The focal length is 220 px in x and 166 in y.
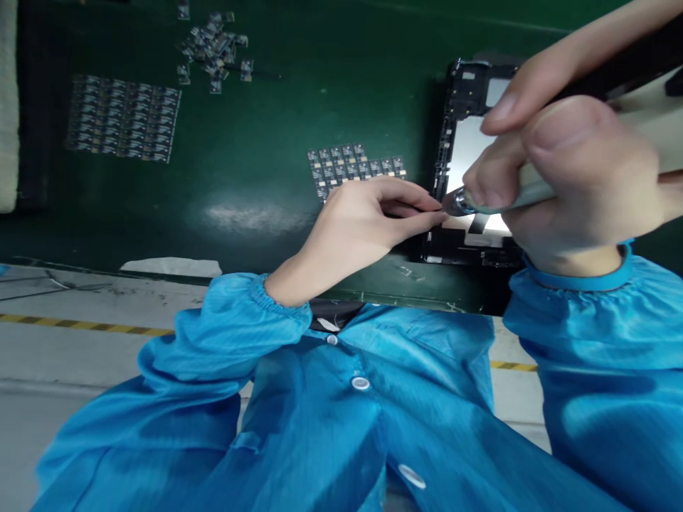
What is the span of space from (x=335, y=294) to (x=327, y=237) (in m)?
0.107

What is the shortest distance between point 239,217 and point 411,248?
0.188m

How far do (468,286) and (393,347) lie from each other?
183mm

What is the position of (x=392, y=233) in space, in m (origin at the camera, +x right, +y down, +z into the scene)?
(0.039, -0.023, 0.173)

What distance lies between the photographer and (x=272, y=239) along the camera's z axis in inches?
9.26

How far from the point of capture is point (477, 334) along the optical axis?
0.384 m

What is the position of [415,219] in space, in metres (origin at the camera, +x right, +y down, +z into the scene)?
(0.061, -0.040, 0.183)

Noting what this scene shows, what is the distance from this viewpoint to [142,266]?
0.233 m

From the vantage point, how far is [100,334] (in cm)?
108.8

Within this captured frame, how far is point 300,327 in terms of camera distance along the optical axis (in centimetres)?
20.2

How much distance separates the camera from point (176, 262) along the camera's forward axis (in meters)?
0.236

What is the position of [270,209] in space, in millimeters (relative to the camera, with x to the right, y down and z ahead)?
(-75, -64, 231)

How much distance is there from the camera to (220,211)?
0.757ft

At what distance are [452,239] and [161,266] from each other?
30.2 centimetres

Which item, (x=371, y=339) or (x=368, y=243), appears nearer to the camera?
(x=368, y=243)

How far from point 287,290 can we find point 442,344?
0.313m

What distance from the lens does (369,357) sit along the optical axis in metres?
0.317

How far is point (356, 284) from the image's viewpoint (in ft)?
0.795

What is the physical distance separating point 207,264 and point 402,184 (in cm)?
22.0
